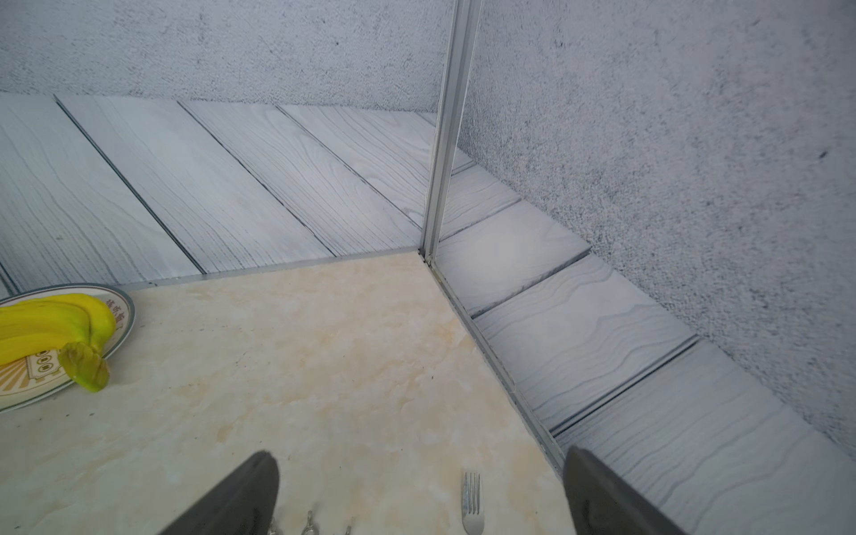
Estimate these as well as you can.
> left or right of the gripper, the fork?
[a] left
[b] right
b
> Going by the picture from the wrist, should the gripper shift up or shift down to point at the fork?
[a] down
[b] up
a
> Tell me the distance from the viewpoint to the fork.
[a] 9 cm
[b] 17 cm
[c] 33 cm
[d] 5 cm
c
